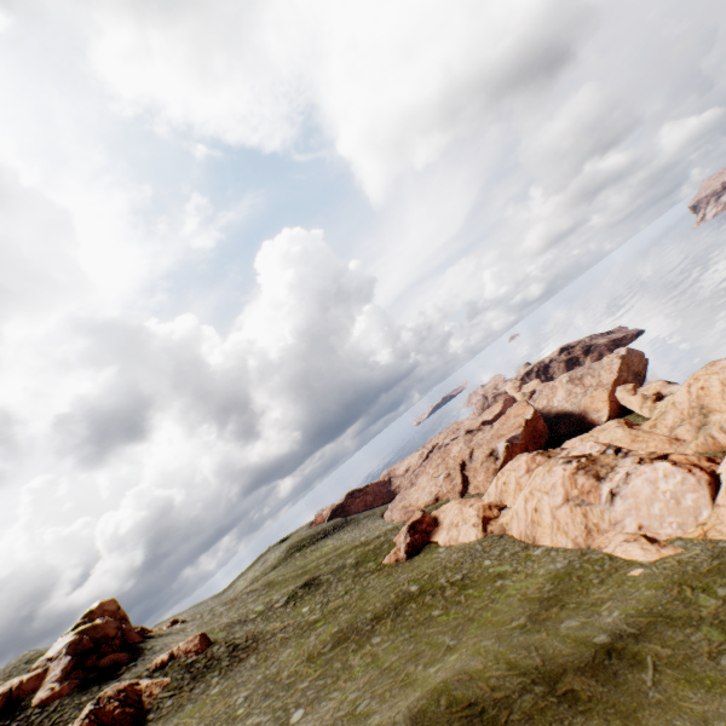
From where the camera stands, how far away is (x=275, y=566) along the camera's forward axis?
78.5 meters

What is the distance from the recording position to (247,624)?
1654 inches

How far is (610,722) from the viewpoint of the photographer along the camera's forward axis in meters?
13.0

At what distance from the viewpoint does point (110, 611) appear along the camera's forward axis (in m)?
50.5

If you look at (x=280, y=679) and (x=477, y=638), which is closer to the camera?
(x=477, y=638)

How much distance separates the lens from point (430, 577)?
36547 millimetres

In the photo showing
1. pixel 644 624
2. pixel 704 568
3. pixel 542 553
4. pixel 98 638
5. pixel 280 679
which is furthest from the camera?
pixel 98 638

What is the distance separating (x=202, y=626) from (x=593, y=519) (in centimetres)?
4932

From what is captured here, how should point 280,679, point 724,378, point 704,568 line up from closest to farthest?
point 704,568 < point 280,679 < point 724,378

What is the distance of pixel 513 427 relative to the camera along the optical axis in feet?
249

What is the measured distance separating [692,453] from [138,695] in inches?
2241

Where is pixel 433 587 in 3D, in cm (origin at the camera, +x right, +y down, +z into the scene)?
(632, 2017, 3415)

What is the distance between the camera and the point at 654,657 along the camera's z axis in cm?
1523

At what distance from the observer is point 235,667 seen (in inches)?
1347

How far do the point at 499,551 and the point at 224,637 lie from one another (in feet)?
96.0

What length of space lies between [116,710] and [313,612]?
17.8 m

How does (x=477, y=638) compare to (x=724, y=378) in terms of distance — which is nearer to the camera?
(x=477, y=638)

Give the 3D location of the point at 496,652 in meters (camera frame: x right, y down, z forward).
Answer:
(6.45, 14.06, 18.41)

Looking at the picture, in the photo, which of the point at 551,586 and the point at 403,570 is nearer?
the point at 551,586

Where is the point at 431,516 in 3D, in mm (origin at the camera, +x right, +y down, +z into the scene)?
(11012, 24921, 61818)

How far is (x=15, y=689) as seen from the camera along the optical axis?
3474 centimetres

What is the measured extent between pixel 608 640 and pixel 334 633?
23.5m

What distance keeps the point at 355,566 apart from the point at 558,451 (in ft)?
102
